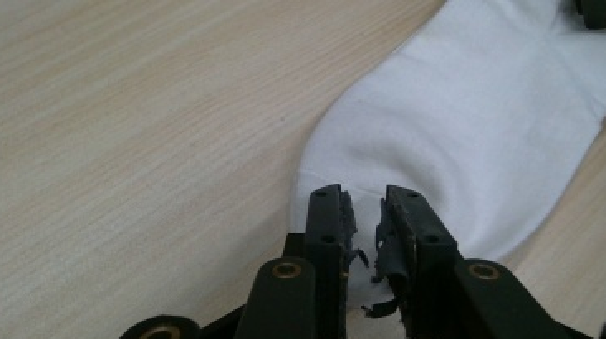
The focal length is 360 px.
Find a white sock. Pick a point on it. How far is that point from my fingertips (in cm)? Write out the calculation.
Where the fingertips would meet: at (363, 222), depth ~ 11.4 cm
White sock: at (466, 124), depth ~ 13.3 cm
Forward = object depth - fingertip depth = 13.3 - 11.4 = 1.9 cm
Right of the fingertips ~ 4.0 cm
Down from the fingertips ~ -3.5 cm
Total distance = sqrt(forward**2 + right**2 + down**2) = sqrt(1.9**2 + 4.0**2 + (-3.5)**2) = 5.6 cm
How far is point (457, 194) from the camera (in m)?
0.113
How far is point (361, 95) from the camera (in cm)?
12.7
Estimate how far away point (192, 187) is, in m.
0.117
